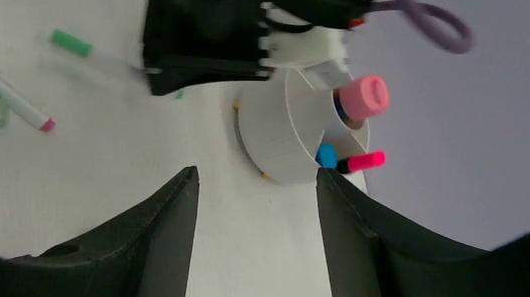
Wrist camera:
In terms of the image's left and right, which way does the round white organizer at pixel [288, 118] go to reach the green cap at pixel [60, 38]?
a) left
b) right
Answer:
a
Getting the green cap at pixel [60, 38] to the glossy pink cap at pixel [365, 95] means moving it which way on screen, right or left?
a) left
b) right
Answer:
b
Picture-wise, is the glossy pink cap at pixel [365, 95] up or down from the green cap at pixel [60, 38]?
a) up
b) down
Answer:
b
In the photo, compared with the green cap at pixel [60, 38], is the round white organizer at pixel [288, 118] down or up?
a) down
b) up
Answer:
a
